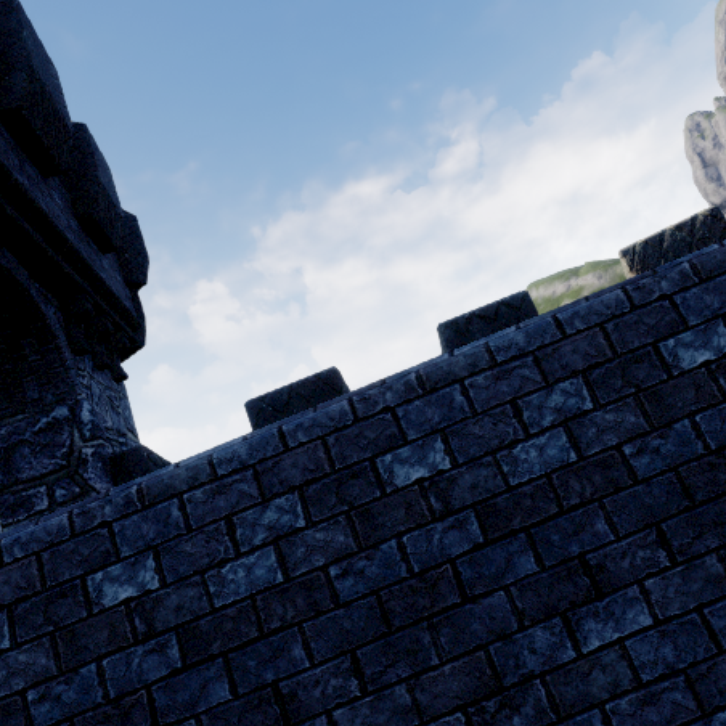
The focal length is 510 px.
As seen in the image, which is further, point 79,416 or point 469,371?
point 79,416

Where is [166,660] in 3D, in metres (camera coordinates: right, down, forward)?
(-0.90, 1.36, 2.59)

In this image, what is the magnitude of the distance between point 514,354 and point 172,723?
2325 millimetres

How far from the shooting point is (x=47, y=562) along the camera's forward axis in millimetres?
2719

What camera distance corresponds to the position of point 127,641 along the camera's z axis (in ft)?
8.62

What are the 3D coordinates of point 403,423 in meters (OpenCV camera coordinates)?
(0.21, 0.28, 2.60)

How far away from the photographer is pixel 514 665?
242cm

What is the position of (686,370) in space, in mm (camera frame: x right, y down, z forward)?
(1594, 24, 2478)

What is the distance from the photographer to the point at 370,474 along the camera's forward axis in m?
2.59

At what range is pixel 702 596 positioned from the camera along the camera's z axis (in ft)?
7.74

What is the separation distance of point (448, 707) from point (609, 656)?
743mm

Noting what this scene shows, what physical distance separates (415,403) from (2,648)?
2.29 meters

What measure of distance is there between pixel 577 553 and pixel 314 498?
126 centimetres

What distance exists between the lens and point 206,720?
254 cm

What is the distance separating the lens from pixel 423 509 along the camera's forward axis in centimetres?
254

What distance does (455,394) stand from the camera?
2.59 metres

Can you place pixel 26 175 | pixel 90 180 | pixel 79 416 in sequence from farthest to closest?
pixel 90 180
pixel 79 416
pixel 26 175

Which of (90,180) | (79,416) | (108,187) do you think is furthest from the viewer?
(108,187)

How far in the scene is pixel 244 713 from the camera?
2526 millimetres

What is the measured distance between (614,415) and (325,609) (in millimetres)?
1653

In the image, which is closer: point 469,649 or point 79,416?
point 469,649

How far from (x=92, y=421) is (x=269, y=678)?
573cm

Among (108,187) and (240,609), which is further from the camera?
(108,187)
